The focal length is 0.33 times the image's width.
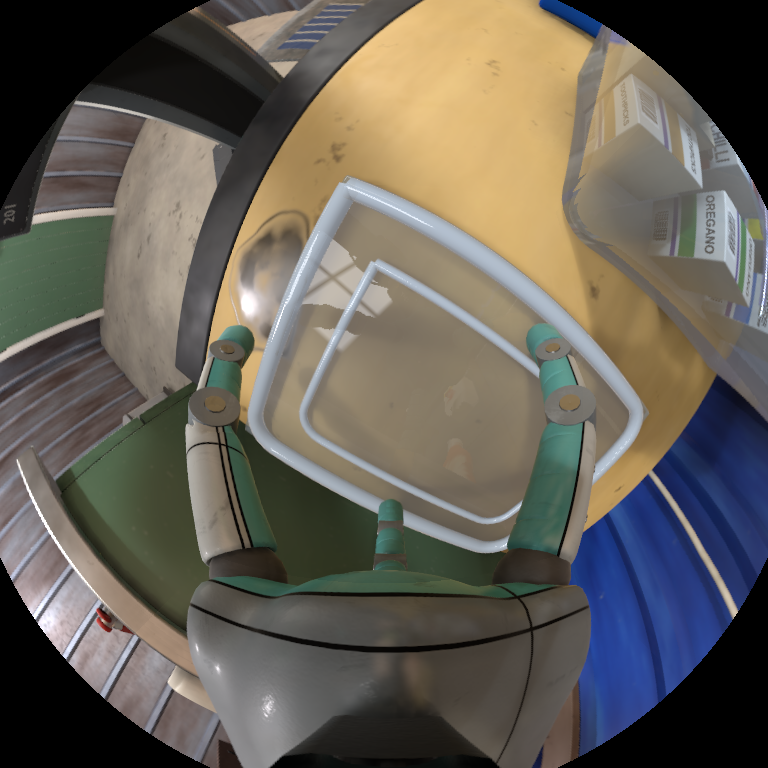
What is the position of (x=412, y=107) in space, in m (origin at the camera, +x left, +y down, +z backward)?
(-0.017, -0.160, -0.083)

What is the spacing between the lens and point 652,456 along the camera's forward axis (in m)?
0.14

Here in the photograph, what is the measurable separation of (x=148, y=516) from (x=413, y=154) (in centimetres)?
34.4

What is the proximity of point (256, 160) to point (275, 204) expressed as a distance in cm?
4.4

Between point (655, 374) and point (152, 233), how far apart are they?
6.078 ft

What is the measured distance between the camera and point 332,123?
3.67 inches

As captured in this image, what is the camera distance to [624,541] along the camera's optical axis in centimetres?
17.6

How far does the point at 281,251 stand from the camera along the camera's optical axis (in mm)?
132

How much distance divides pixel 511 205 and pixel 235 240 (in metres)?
0.17

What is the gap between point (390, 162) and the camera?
102mm

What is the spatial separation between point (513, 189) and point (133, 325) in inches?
80.10

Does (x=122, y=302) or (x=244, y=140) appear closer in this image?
(x=244, y=140)

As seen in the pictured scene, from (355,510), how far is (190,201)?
1420 mm

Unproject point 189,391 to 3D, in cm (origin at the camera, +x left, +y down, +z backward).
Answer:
(27.2, 1.0, -28.2)

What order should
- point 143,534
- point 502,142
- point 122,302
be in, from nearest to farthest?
point 502,142
point 143,534
point 122,302

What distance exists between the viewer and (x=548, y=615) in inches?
0.89

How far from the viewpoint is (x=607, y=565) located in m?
0.18

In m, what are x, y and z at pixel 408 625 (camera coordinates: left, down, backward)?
(-0.002, 0.024, -0.017)

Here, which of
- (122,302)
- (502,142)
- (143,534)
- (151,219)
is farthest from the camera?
(122,302)

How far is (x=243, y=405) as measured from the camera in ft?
0.61

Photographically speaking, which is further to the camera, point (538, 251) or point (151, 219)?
point (151, 219)

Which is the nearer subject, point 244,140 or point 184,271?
point 244,140

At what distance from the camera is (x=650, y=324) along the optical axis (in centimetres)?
10.3
